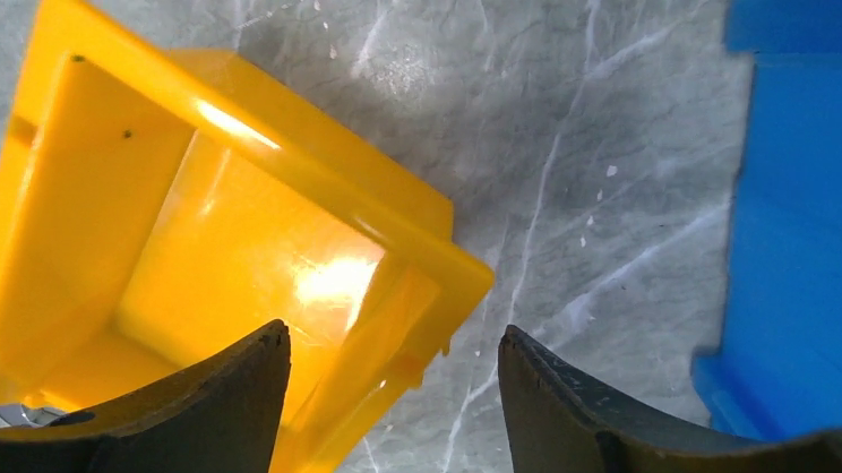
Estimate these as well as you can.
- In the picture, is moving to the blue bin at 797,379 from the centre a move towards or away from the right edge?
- Towards.
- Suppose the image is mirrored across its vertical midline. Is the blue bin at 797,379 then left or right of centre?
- Left.
